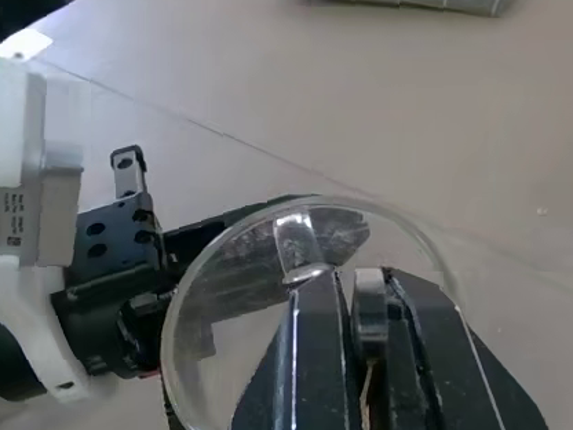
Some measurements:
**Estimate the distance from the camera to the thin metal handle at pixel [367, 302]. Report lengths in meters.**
0.074 metres

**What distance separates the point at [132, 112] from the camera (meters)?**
0.458 metres

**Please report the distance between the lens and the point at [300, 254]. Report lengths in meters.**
0.149 metres

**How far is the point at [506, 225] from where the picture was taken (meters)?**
0.283 metres

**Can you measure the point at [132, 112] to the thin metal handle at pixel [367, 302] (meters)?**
0.419 metres

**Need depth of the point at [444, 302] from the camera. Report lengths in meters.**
0.080 metres

